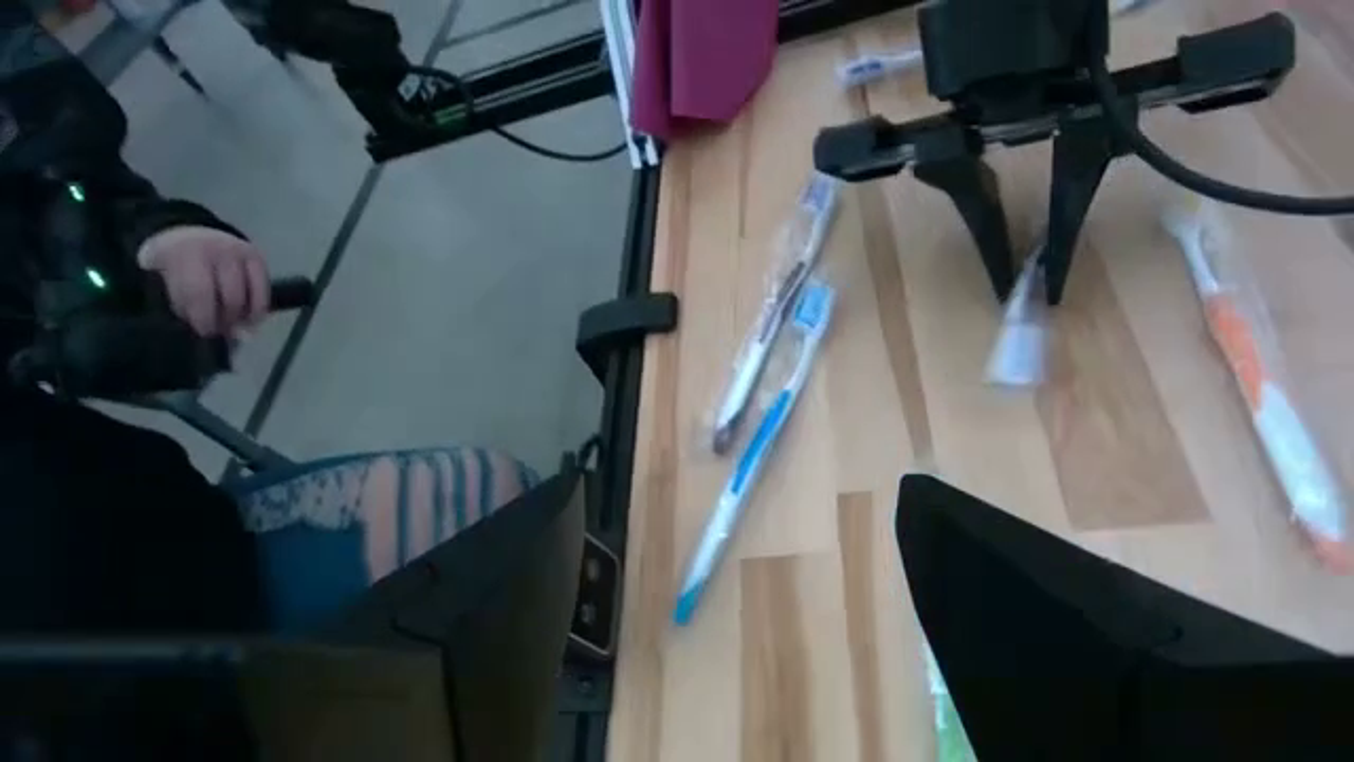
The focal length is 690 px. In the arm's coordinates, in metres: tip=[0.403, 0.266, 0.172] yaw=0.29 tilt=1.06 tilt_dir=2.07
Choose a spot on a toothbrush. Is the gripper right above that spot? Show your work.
Toothbrush: pixel (815, 299)
Spot straight below the gripper: (888, 726)
Gap right in the image ≈ 0.001 m
Gap up in the image ≈ 0.201 m
Image right, in the arm's axes = (cos(yaw), sin(yaw)) = (cos(0.29), sin(0.29)) = (0.958, 0.286)
Image up, in the arm's axes = (-sin(yaw), cos(yaw)) = (-0.286, 0.958)
Move = gap right × image right + gap up × image up = 0.001 × (0.958, 0.286) + 0.201 × (-0.286, 0.958) = (-0.057, 0.193) m
Goal = tip + move = (0.403, 0.266) + (-0.057, 0.193) = (0.346, 0.459) m
Length of the move = √((-0.057)² + 0.193²) = 0.201 m
Lined up (within 0.02 m)? 0.201 ≥ 0.02, so no
